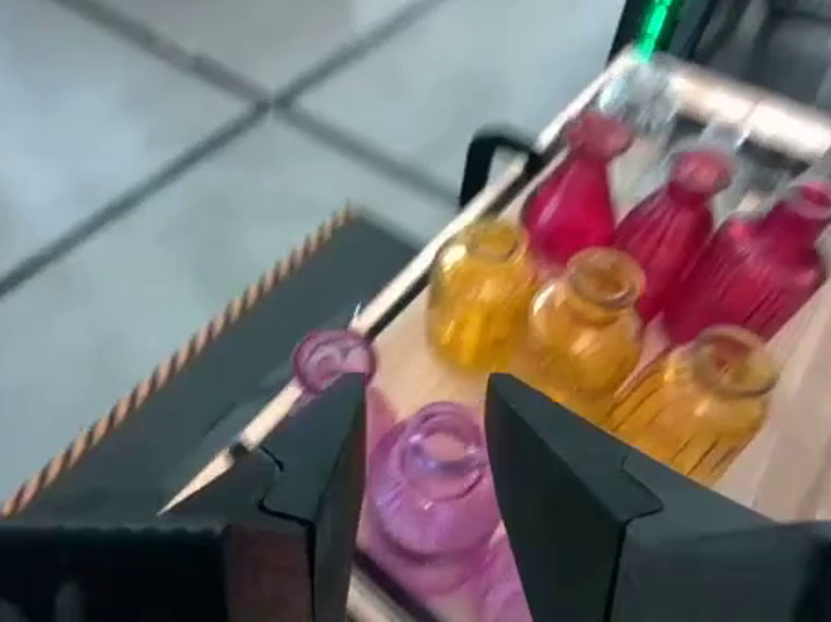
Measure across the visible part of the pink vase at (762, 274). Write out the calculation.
Real span ≈ 6.2 cm
Edges: (719, 231), (797, 308)
Span in pixels = √((797 − 719)² + (308 − 231)²) = 110 px
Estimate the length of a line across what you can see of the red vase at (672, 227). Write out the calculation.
Real span ≈ 4.5 cm
Edges: (639, 205), (701, 247)
Span in pixels = √((701 − 639)² + (247 − 205)²) = 75 px
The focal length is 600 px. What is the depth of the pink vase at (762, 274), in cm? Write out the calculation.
Depth = focal length × real span / span in pixels = 600 × 6.2 / 110 = 33.8 cm
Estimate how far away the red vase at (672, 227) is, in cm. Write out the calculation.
Depth = focal length × real span / span in pixels = 600 × 4.5 / 75 = 36.0 cm
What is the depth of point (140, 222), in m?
1.867
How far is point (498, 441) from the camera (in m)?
0.096
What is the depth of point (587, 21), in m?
2.618
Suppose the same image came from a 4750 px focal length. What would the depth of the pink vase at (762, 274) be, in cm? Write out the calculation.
Depth = focal length × real span / span in pixels = 4750 × 6.2 / 110 = 267.7 cm
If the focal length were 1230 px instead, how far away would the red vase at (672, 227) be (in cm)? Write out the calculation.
Depth = focal length × real span / span in pixels = 1230 × 4.5 / 75 = 73.8 cm
